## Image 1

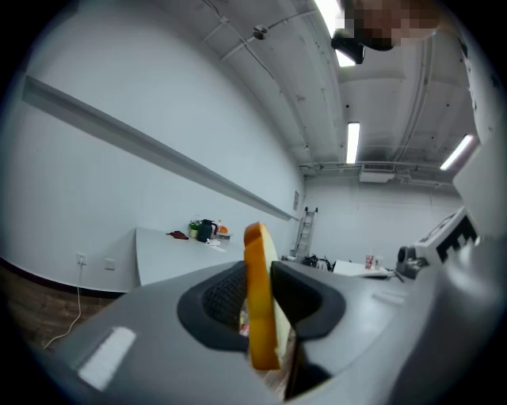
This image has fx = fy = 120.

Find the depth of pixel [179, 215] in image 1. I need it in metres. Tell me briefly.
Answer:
The camera depth at pixel [179, 215] in image 1 is 1.06 meters.
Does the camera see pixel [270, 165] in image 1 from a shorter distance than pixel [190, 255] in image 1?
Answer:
No.
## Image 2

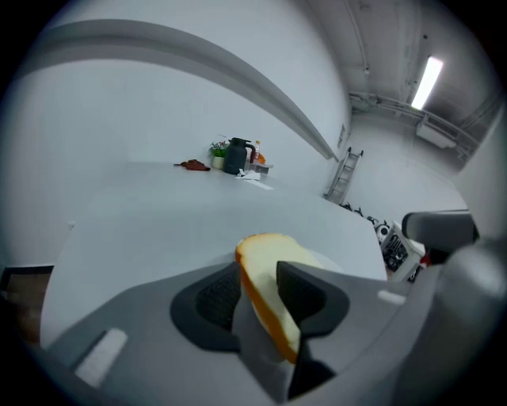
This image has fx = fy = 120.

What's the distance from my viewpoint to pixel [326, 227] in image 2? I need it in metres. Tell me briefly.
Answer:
The depth of pixel [326, 227] in image 2 is 0.32 meters.
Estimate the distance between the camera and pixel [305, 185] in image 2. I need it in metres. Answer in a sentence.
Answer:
The range from the camera to pixel [305, 185] in image 2 is 2.08 meters.
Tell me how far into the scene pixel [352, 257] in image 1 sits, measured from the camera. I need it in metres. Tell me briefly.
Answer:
Pixel [352, 257] in image 1 is at a depth of 2.62 meters.
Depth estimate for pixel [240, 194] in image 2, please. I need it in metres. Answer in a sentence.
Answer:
From the lens, pixel [240, 194] in image 2 is about 0.40 meters away.
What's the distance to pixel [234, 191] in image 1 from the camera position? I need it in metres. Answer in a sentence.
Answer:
Pixel [234, 191] in image 1 appears at a camera distance of 1.65 meters.
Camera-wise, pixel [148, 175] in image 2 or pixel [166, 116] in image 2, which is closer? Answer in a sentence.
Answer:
From the camera's viewpoint, the closer of pixel [148, 175] in image 2 and pixel [166, 116] in image 2 is pixel [148, 175] in image 2.
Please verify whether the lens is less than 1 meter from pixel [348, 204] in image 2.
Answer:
No.
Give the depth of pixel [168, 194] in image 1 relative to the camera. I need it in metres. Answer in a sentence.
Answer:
The z-distance from the camera to pixel [168, 194] in image 1 is 0.97 meters.
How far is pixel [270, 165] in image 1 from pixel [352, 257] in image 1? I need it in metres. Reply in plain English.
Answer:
Straight-line distance, pixel [270, 165] in image 1 to pixel [352, 257] in image 1: 3.32 meters.
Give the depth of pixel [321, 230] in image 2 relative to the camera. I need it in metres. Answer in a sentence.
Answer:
The camera's distance to pixel [321, 230] in image 2 comes out to 0.29 meters.
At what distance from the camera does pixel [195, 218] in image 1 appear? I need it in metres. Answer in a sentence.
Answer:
Along the camera's viewing axis, pixel [195, 218] in image 1 is 1.20 meters out.
